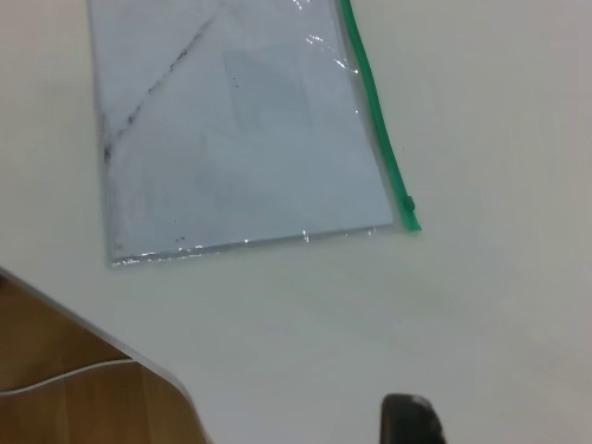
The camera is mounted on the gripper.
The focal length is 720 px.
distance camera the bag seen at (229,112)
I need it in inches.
23.8 in
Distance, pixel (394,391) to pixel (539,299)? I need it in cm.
13.4 cm
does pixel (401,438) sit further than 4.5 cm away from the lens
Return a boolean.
true
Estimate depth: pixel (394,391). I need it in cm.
48.5 cm
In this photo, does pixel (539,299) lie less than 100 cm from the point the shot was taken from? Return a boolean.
true
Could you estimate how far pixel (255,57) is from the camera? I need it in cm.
64.1 cm
